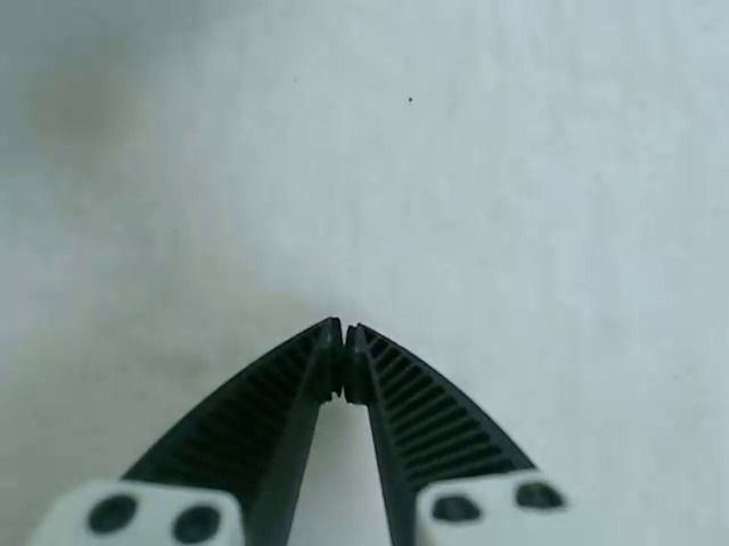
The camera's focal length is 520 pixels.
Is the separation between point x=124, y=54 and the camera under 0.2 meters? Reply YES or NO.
YES
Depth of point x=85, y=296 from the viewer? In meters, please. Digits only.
0.150
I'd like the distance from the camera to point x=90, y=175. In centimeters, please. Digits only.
15.3
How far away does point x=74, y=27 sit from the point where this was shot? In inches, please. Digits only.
6.2
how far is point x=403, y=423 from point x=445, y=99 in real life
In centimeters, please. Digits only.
9.1
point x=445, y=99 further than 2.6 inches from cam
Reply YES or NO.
YES
